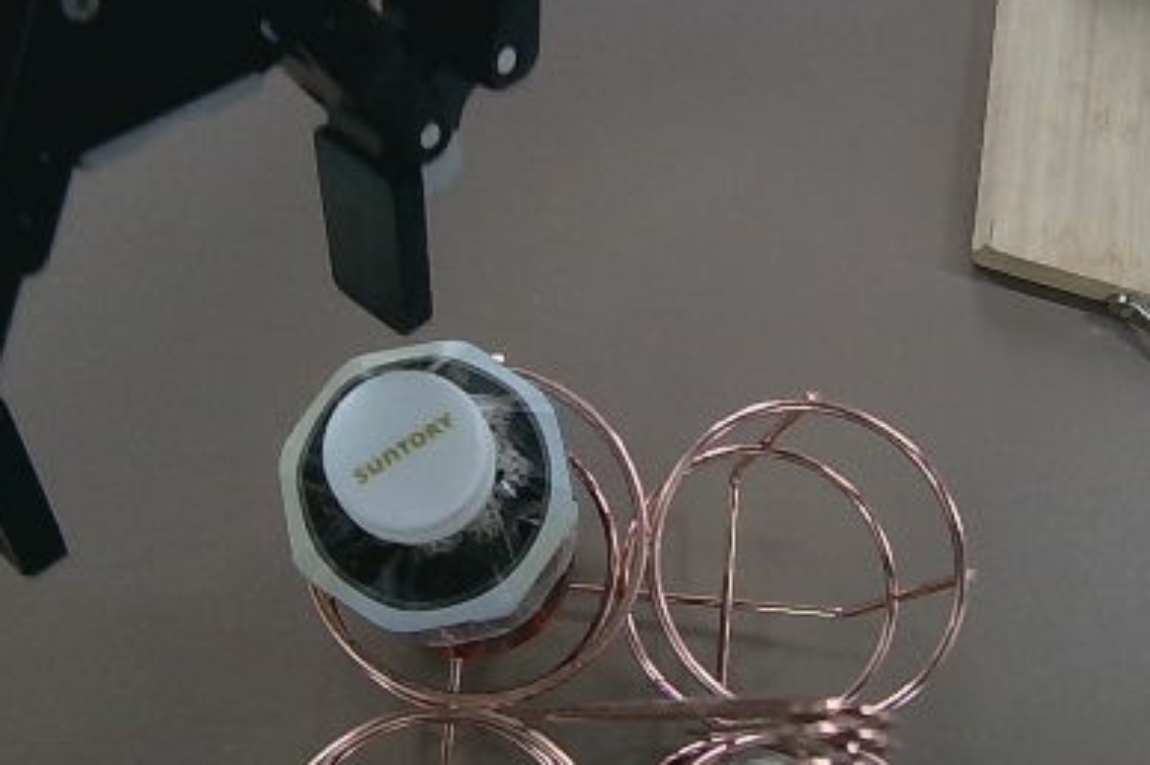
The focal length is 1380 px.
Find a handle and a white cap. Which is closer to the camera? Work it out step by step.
Handle: at (1127, 309), depth ~ 56.1 cm
White cap: at (410, 452), depth ~ 28.4 cm
Compare the depths: 28.4 < 56.1
Closer: white cap
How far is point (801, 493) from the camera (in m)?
0.51
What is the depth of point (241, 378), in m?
0.47
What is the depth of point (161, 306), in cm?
47.2
